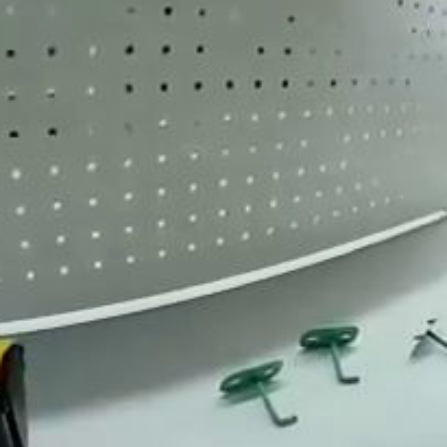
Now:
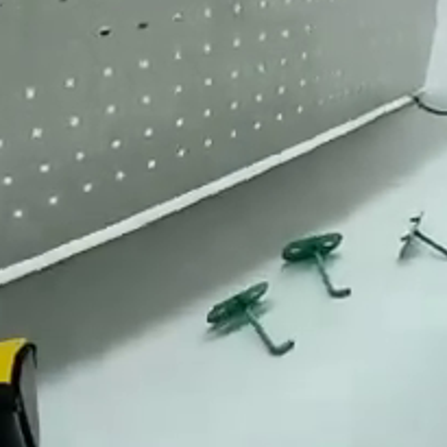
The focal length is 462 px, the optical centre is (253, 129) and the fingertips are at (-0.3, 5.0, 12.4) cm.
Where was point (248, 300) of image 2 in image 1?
[261, 376]
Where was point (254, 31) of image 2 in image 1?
[296, 137]
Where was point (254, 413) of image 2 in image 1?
out of view
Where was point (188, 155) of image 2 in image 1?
[226, 245]
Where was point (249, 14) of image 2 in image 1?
[293, 121]
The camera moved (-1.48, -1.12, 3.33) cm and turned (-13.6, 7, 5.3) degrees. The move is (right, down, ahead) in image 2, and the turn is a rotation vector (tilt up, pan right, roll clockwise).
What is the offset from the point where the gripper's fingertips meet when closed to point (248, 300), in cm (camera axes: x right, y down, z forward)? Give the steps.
Same point in image 1: (261, 376)
Lens distortion: too large to triangulate
Depth ≈ 27.0 cm
Right of the camera ≈ -0.3 cm
Down from the camera ≈ 10.5 cm
From the fingertips = (right, down, depth) − fingertips = (-0.3, 10.5, 27.0) − (-0.3, 5.0, 12.4) = (0.0, 5.5, 14.6) cm
Is that point where the fingertips would close? no
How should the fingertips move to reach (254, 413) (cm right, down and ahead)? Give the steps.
Same point in image 1: out of view, so can't triangulate
Depth ≈ 21.2 cm
Right of the camera ≈ 0.0 cm
Down from the camera ≈ 15.1 cm
From the fingertips = (right, down, depth) − fingertips = (0.0, 15.1, 21.2) − (-0.3, 5.0, 12.4) = (0.3, 10.1, 8.8) cm
Is that point where the fingertips would close? no
